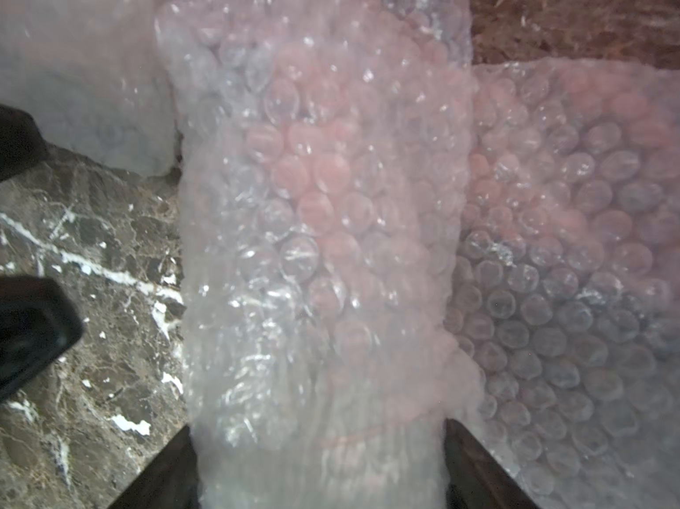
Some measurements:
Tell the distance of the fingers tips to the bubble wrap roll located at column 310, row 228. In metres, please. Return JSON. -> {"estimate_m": 0.066}
